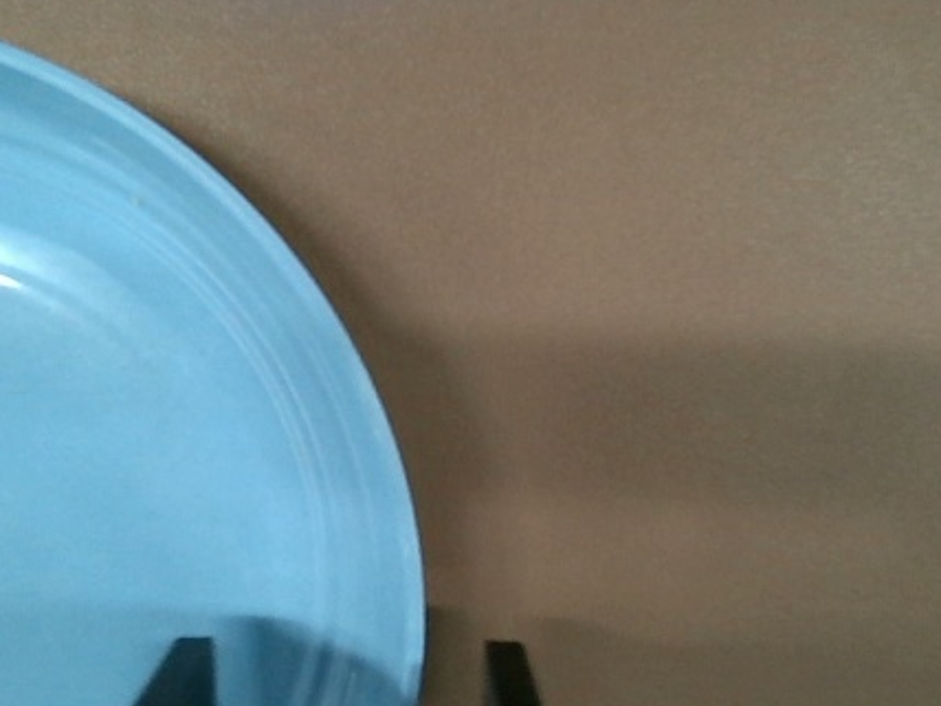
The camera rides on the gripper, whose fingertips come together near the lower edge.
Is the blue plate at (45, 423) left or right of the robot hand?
Left, no doubt.
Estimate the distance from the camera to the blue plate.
About 16.0 centimeters from the camera.
